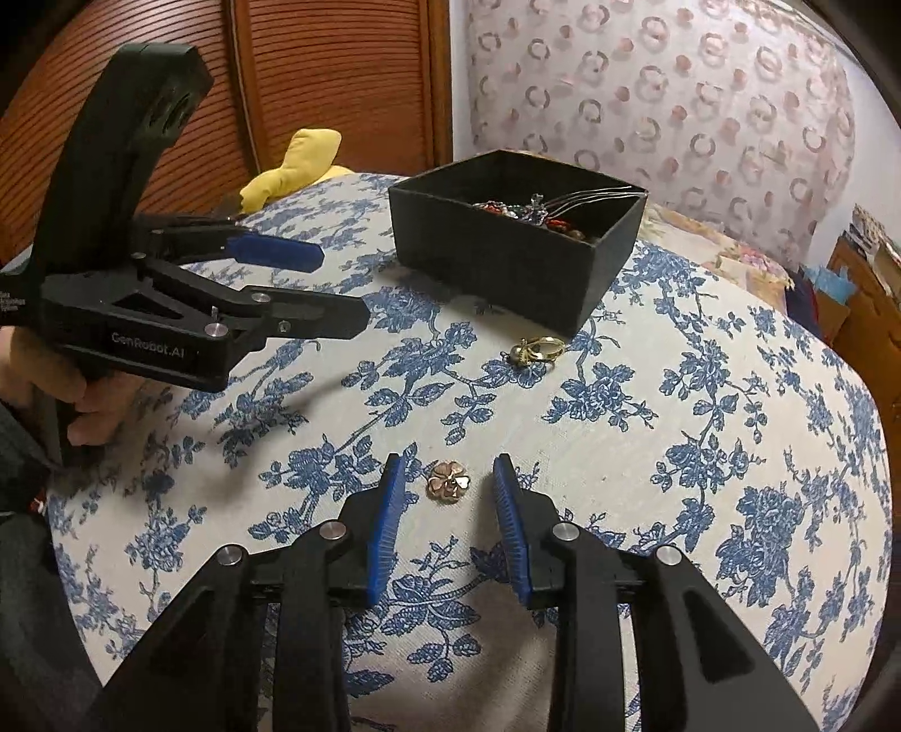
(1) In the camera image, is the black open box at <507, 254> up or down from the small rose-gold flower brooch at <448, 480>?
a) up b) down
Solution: a
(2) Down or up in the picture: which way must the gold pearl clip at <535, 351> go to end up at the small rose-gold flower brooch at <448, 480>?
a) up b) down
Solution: b
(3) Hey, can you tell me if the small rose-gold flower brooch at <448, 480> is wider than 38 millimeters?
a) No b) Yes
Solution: a
